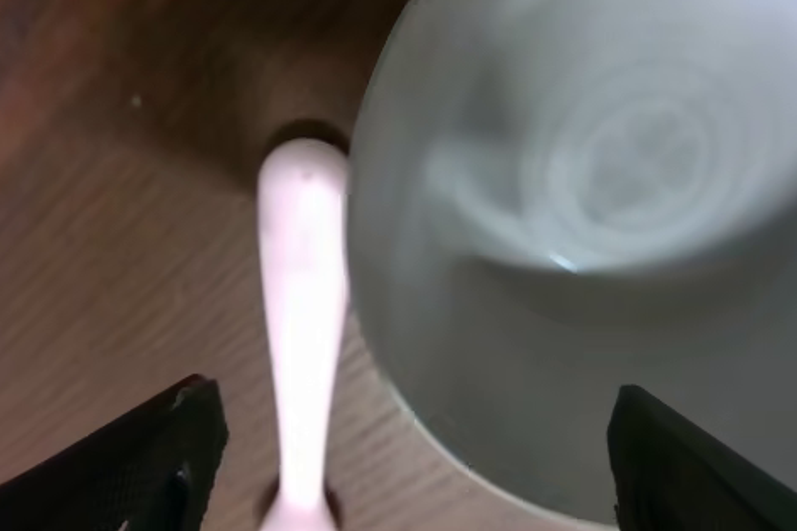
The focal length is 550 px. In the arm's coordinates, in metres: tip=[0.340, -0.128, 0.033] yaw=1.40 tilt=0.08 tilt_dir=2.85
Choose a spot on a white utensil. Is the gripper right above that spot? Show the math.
White utensil: pixel (303, 171)
Spot straight below the gripper: (408, 427)
Offset right in the picture ≈ -0.024 m
Offset up in the picture ≈ 0.034 m
Picture right, in the arm's axes = (cos(yaw), sin(yaw)) = (cos(1.40), sin(1.40)) = (0.170, 0.985)
Picture up, in the arm's axes = (-sin(yaw), cos(yaw)) = (-0.985, 0.170)
Move = offset right × picture right + offset up × picture up = -0.024 × (0.170, 0.985) + 0.034 × (-0.985, 0.170) = (-0.038, -0.018) m
New position = tip + move = (0.340, -0.128) + (-0.038, -0.018) = (0.302, -0.146) m
Distance to move = √((-0.038)² + (-0.018)²) = 0.042 m
Lined up (within 0.02 m)? 0.042 ≥ 0.02, so no
